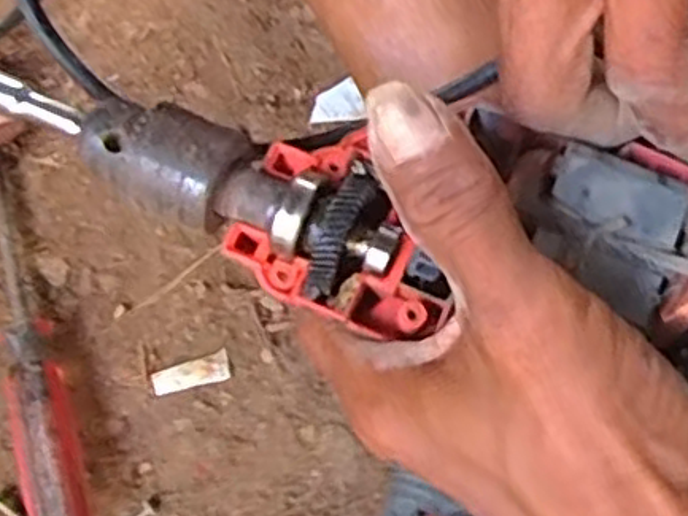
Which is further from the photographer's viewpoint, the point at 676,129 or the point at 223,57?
the point at 223,57

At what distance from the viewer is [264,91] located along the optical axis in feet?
1.295

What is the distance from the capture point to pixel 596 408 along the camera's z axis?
19.1 centimetres

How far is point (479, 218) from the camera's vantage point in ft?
0.658

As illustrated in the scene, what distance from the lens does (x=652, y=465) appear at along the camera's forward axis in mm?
191

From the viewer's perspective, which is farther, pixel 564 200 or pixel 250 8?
pixel 250 8

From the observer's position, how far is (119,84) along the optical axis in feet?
1.280

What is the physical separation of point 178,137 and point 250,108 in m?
0.141

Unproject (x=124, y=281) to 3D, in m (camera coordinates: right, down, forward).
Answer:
(-0.089, 0.010, 0.369)

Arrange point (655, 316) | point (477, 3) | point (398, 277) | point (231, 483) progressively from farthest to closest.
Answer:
point (231, 483) → point (477, 3) → point (398, 277) → point (655, 316)

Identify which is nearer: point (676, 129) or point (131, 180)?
point (676, 129)

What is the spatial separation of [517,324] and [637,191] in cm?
6.7

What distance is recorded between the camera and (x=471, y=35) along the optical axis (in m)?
0.291

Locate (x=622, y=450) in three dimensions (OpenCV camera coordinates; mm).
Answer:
(59, 41, 191)

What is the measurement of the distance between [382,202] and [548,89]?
5.7 centimetres

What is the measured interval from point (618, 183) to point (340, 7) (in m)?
0.118

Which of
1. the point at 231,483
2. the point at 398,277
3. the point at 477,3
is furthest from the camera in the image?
the point at 231,483

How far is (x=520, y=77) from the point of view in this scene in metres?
0.235

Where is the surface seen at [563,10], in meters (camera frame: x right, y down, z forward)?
(0.054, -0.061, 0.221)

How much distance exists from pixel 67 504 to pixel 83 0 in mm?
217

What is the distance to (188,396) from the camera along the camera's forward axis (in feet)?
1.177

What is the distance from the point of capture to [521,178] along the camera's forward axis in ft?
0.788

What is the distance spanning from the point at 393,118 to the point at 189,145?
7.2cm
